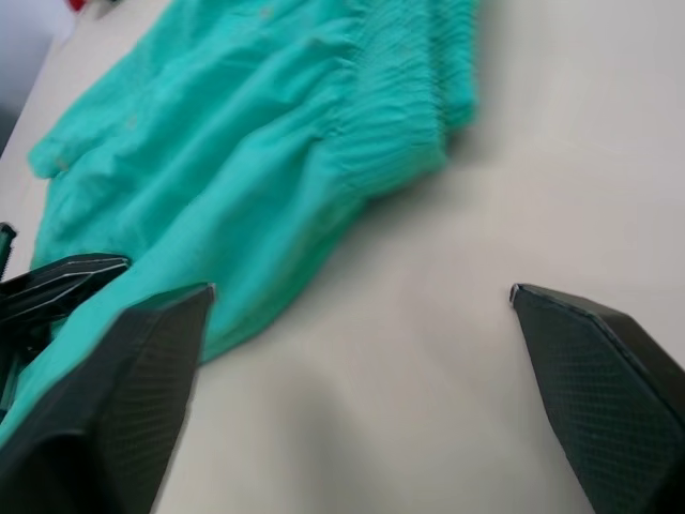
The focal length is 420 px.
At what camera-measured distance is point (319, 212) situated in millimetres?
118

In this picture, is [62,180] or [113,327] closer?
[113,327]

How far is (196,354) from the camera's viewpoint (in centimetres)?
9.0

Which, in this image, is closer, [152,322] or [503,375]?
[152,322]

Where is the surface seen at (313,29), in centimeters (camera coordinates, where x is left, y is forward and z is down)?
(1.0, 14.2, -7.7)

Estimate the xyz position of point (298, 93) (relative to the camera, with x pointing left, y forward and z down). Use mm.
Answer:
(15, 136, -52)

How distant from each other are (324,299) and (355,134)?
52 millimetres

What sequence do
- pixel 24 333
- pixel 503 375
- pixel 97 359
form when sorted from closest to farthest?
1. pixel 97 359
2. pixel 503 375
3. pixel 24 333

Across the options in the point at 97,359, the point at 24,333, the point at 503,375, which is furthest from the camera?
the point at 24,333

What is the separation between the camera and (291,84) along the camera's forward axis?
137 mm

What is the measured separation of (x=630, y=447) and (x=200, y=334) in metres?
0.082

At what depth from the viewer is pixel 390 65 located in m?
0.113

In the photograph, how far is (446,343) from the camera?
0.107 metres

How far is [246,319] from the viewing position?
138 millimetres

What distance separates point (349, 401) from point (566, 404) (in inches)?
2.33

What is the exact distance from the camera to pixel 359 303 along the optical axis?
12.6 cm

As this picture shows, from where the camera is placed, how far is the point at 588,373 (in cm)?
7.1

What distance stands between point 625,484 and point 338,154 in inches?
3.61

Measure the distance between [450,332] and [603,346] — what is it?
0.142 ft

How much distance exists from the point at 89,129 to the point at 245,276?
9.30 inches

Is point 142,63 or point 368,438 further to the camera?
point 142,63

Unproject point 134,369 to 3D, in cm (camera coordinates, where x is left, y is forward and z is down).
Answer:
(3.1, 6.1, 1.7)

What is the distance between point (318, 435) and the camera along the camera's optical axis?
0.396ft
